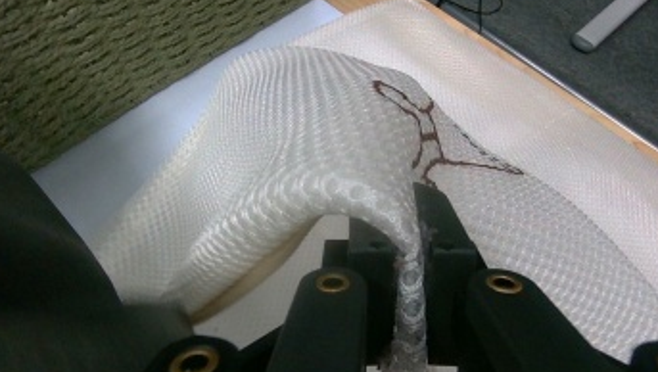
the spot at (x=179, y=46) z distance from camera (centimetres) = 32.3
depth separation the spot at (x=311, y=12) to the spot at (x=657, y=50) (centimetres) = 81.7
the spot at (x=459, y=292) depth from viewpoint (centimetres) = 7.7
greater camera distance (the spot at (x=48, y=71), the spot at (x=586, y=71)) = spot at (x=586, y=71)
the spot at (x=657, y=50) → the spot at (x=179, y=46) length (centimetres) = 143.5
